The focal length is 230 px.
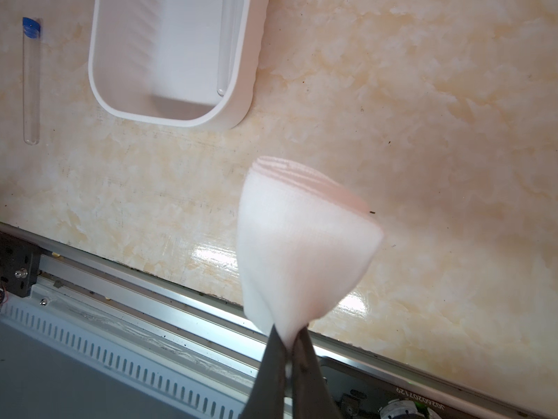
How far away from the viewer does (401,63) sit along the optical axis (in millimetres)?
223

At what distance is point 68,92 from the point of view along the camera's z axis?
0.33 metres

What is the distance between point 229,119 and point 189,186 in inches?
3.86

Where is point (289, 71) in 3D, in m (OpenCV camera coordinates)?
(0.012, -0.140, 0.250)

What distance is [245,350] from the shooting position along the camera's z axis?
0.907 ft

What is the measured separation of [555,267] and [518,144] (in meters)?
0.10

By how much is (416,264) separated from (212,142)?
0.25m

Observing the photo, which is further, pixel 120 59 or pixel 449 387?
pixel 120 59

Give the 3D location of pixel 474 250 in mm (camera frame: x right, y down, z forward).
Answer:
(182, 35, 213)

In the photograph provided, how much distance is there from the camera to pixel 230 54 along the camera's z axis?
264 mm

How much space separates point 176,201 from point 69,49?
0.26 metres

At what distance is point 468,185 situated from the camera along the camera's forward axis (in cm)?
21.3

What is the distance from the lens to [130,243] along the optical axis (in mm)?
311

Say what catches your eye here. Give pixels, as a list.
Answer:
- cloth [304,247]

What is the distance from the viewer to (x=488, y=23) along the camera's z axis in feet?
0.67

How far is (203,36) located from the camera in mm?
273

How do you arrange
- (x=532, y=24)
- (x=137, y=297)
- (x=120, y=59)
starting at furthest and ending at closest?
(x=137, y=297) → (x=120, y=59) → (x=532, y=24)

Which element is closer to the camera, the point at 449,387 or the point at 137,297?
the point at 449,387
